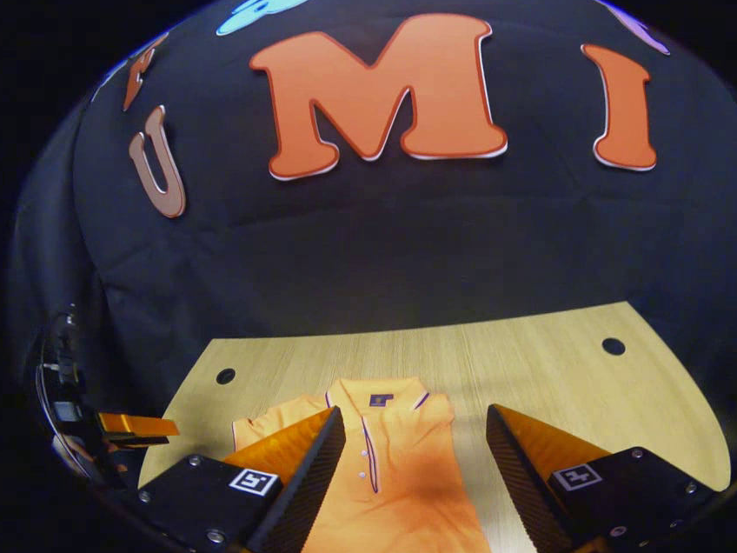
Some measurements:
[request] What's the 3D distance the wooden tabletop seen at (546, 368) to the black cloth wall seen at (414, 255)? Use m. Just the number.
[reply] 0.33
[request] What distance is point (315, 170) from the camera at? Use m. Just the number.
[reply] 0.40
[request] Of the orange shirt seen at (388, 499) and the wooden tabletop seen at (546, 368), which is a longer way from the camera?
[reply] wooden tabletop
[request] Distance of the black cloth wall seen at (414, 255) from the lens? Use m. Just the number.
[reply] 0.48
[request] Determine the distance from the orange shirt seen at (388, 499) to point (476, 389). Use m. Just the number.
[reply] 0.25
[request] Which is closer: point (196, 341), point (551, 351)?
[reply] point (551, 351)
